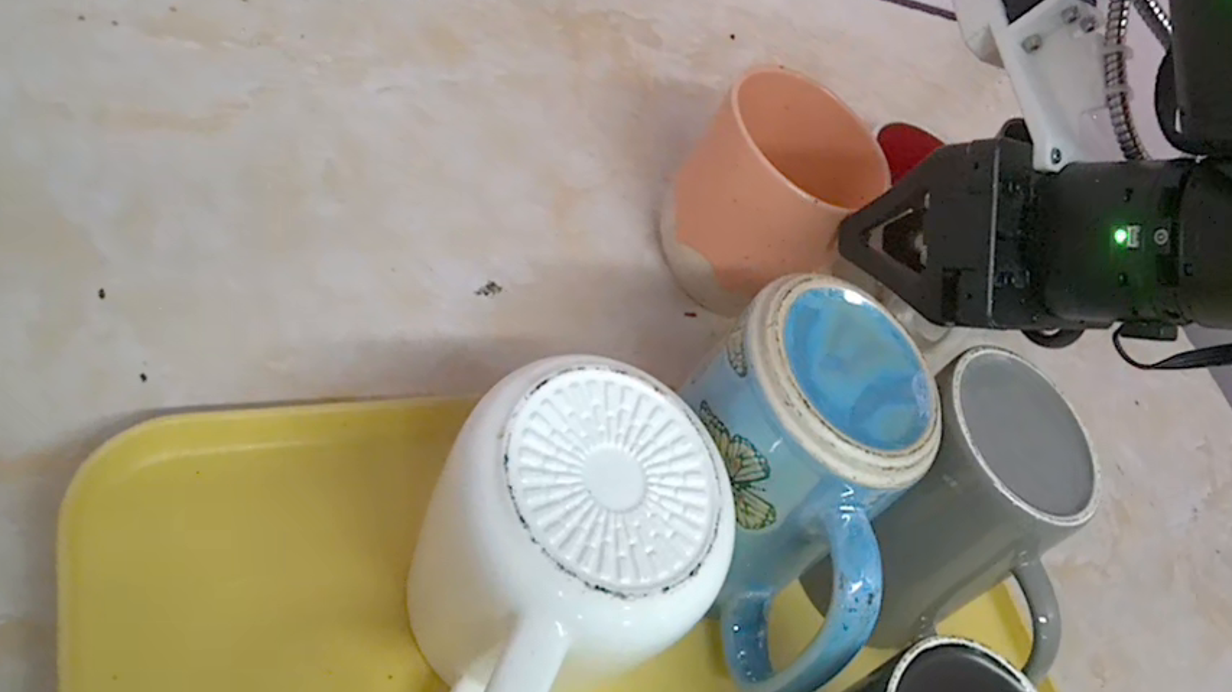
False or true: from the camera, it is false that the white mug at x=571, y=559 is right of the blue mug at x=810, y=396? true
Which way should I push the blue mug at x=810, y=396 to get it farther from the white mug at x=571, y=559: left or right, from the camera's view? right
